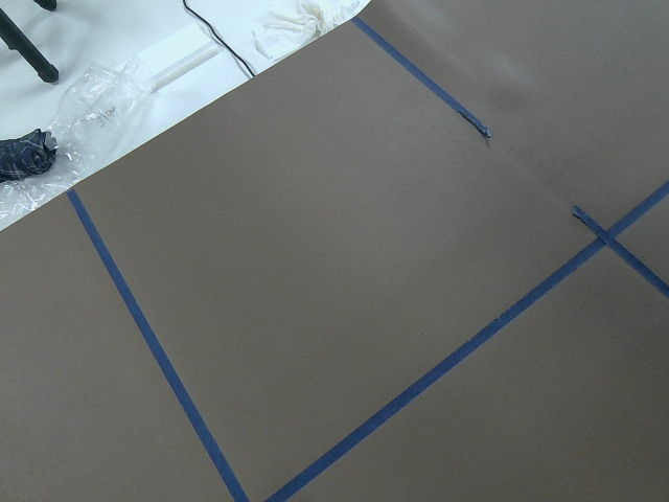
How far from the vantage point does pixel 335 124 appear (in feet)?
1.776

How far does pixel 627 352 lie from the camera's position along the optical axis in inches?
16.22

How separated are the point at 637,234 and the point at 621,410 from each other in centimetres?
16.5

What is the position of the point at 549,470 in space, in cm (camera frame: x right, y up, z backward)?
(16.8, -17.0, -38.1)

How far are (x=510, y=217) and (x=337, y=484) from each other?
291mm

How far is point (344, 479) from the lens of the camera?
392 mm

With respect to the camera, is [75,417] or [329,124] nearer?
[75,417]

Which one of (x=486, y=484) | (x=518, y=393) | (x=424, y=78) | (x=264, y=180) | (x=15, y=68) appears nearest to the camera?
(x=486, y=484)

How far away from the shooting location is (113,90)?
2.280ft

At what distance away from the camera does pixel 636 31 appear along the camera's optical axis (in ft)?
1.824

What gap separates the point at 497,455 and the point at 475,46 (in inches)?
17.46

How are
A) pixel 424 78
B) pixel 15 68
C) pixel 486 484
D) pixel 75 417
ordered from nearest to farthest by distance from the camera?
pixel 486 484, pixel 75 417, pixel 424 78, pixel 15 68

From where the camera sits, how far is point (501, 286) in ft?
1.466

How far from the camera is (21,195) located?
643 millimetres

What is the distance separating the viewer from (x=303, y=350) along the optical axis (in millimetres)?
440

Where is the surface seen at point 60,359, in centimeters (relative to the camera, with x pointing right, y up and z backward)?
(-25.9, -9.9, -45.8)

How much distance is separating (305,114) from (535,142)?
25.0cm

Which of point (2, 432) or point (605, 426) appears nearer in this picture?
point (605, 426)

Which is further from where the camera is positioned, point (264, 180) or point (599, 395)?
point (264, 180)

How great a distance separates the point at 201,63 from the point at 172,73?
4.5cm

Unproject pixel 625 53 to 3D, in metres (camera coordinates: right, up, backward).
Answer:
(0.327, 0.225, -0.544)

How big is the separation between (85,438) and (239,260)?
0.207m

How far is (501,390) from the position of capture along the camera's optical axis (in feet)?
1.342
